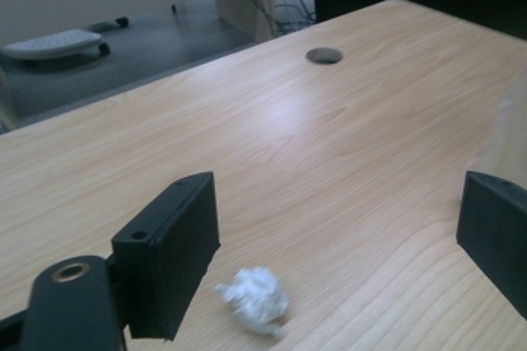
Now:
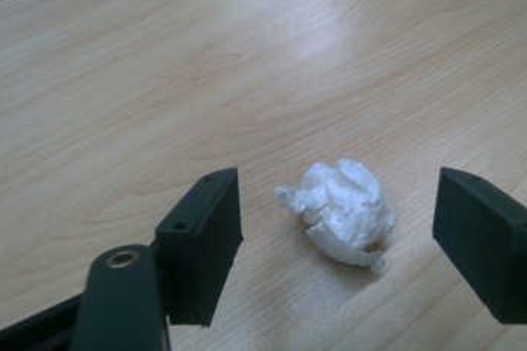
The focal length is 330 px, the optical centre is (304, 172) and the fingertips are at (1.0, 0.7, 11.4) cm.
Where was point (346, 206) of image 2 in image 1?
[256, 297]
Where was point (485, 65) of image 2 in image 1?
[360, 196]
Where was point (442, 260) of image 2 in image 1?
[318, 330]
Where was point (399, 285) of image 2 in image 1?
[289, 346]
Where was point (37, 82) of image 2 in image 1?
[45, 200]
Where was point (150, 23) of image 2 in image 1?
[136, 155]
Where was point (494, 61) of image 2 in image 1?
[366, 193]
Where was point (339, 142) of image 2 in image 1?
[262, 250]
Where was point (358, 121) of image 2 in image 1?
[275, 236]
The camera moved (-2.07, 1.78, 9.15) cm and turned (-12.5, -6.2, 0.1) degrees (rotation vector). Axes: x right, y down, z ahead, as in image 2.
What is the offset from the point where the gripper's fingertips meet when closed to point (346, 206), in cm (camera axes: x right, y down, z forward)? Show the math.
Match in image 1: (256, 297)
Lens distortion: small
With the camera's turn undone = (256, 297) rotated by (12.5, 6.2, -0.1) degrees = (294, 219)
Parallax in x = 294 - 346 = -52 px
Pixels from centre = 294 - 304 = -10 px
Depth = (focal length · move right - pixels from centre · move ahead) / parallax = (330 · (-2.07) - (-10) · 9.15) / (-52) = (-683.1 - (-91.5)) / (-52) = -591.6 / (-52) = 11.4 cm
Right of the camera = (x - centre x) · depth / focal length = (346 - 304) · 11.4 / 330 = 1.5 cm
Down from the camera = (y - centre y) · depth / focal length = (206 - 172) · 11.4 / 330 = 1.2 cm
Offset = (right, down, depth) - fingertips = (1.5, 1.2, 11.4) - (1.0, 0.7, 11.4) = (0.5, 0.5, 0.0) cm
Between the fingers? yes
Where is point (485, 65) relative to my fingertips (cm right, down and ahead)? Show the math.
Match in image 1: (360, 196)
Lens distortion: small
With the camera's turn undone = (360, 196) rotated by (12.5, 6.2, -0.1) degrees = (398, 123)
Parallax in x = 398 - 485 = -87 px
Pixels from centre = 398 - 304 = 94 px
Depth = (focal length · move right - pixels from centre · move ahead) / parallax = (330 · (-2.07) - 94 · 9.15) / (-87) = (-683.1 - 860.1) / (-87) = -1543.2 / (-87) = 17.7 cm
Right of the camera = (x - centre x) · depth / focal length = (485 - 304) · 17.7 / 330 = 9.7 cm
Down from the camera = (y - centre y) · depth / focal length = (65 - 172) · 17.7 / 330 = -5.7 cm
Offset = (right, down, depth) - fingertips = (9.7, -5.7, 17.7) - (1.0, 0.7, 11.4) = (8.7, -6.4, 6.3) cm
Between the fingers? no
